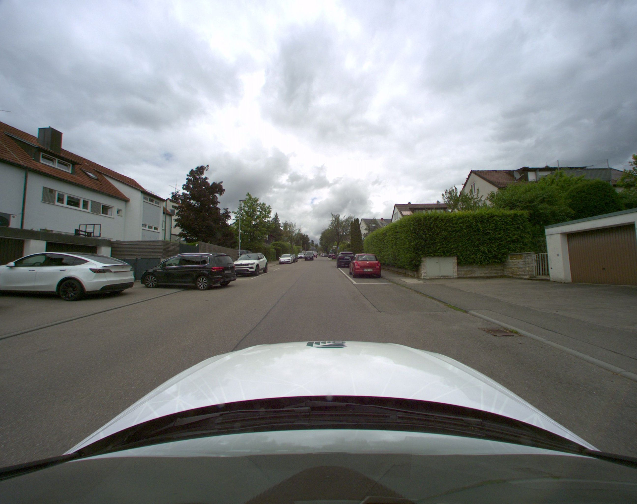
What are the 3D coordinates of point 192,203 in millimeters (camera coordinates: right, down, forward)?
(-17834, -6368, 32588)

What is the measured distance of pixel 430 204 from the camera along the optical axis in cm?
5268

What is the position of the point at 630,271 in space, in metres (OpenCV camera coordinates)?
(10.86, 0.73, 8.42)

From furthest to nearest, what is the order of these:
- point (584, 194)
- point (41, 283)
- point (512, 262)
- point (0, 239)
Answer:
point (584, 194) > point (512, 262) > point (0, 239) > point (41, 283)

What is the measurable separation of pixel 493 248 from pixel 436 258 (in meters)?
3.21

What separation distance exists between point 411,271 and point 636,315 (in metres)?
9.57

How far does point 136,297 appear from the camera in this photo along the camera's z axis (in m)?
9.01

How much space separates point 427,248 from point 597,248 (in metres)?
6.35

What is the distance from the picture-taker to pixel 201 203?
102ft

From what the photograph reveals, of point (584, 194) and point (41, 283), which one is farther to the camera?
point (584, 194)

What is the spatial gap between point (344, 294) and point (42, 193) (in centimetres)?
2098

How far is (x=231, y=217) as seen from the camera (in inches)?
1328

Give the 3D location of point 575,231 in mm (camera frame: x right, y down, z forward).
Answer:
(10768, -816, 10177)

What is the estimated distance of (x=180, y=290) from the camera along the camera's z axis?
10.9 metres

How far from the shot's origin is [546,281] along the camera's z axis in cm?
1082

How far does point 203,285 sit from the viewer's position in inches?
403

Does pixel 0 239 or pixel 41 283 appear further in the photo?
pixel 0 239

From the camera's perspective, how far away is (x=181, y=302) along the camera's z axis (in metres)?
7.89

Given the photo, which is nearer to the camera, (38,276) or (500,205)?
(38,276)

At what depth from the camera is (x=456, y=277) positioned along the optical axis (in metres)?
13.4

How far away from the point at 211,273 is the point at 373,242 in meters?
14.8

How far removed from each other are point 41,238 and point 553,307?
19.1m

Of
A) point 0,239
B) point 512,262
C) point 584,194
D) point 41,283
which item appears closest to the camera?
point 41,283
